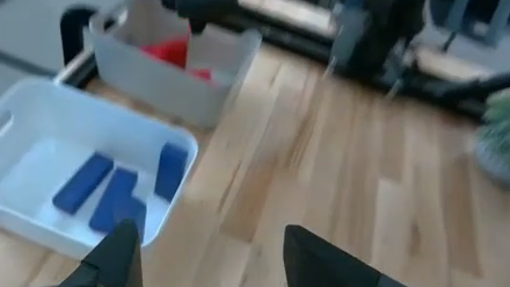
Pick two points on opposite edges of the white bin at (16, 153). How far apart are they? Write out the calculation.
Actual size ≈ 15.3 cm
Opposite edges: (36, 241), (91, 95)
Size in the image = √((91 - 36)² + (241 - 95)²) = 156 px
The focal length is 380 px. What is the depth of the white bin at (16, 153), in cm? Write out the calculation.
Depth = focal length · actual size / size in the image = 380 · 15.3 / 156 = 37.3 cm
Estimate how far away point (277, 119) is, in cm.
53.9
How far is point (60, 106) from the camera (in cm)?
40.5
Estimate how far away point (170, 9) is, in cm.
55.3
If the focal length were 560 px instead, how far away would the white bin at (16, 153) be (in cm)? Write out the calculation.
Depth = focal length · actual size / size in the image = 560 · 15.3 / 156 = 54.9 cm
